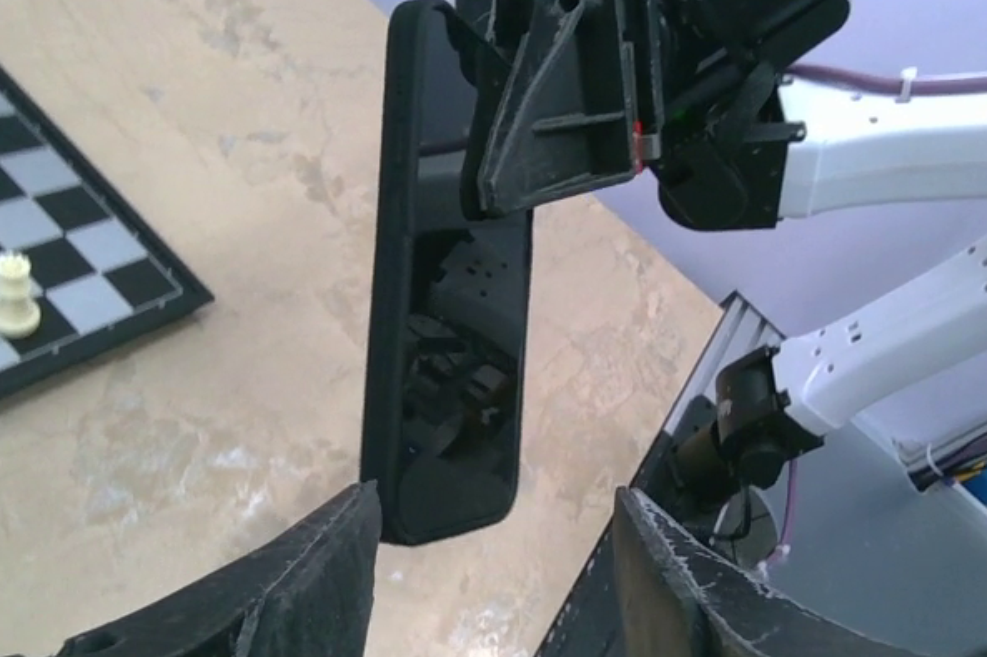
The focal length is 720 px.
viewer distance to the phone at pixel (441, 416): 200 millimetres.
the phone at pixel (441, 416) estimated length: 147 millimetres.
